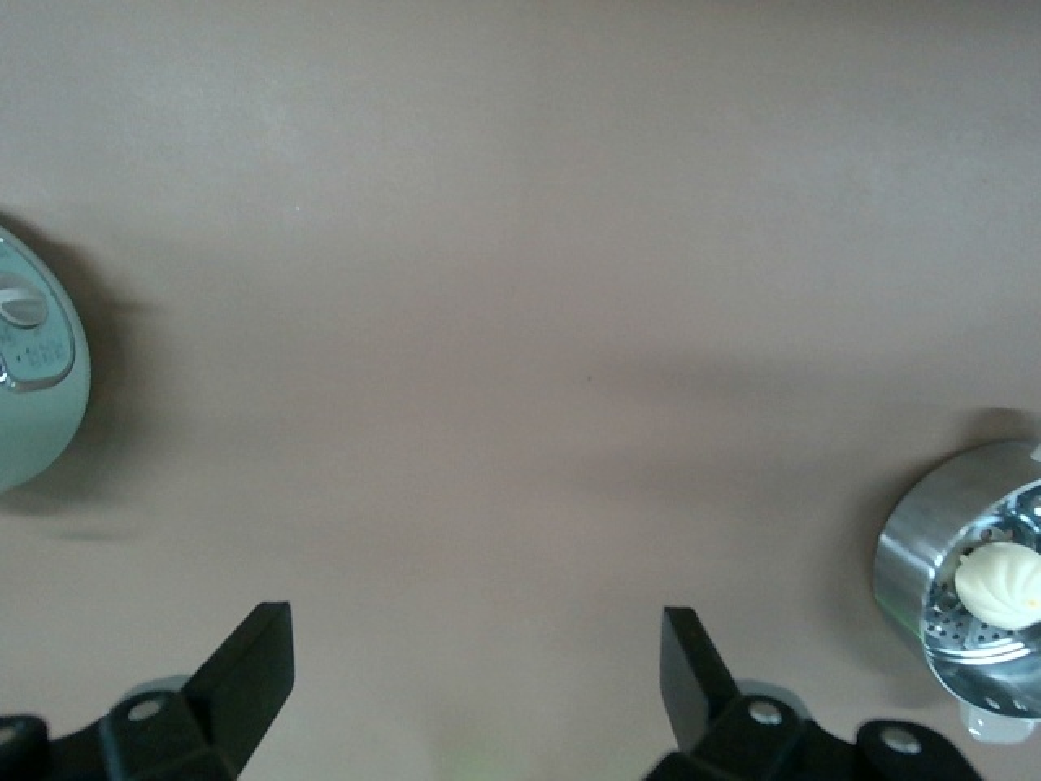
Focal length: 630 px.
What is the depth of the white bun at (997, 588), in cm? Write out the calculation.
True size ~ 7.8 cm
Endpoints: (997, 542), (997, 627)
Size in pixels = 627 - 542 = 85 px
Distance from the camera = focal length * true size / size in pixels = 630 * 7.8 / 85 = 57.8 cm
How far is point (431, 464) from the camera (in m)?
0.56
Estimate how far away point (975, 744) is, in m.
0.65
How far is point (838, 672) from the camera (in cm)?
62.7
